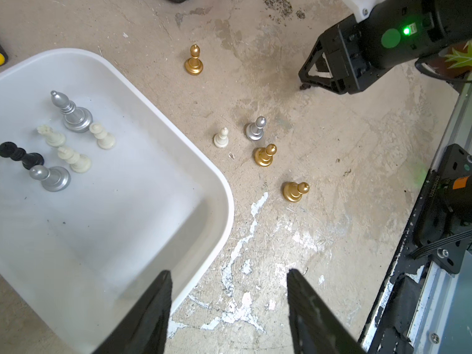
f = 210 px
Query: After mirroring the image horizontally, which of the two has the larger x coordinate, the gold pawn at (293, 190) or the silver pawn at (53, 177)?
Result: the silver pawn
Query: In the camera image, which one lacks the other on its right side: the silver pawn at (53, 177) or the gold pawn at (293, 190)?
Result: the gold pawn
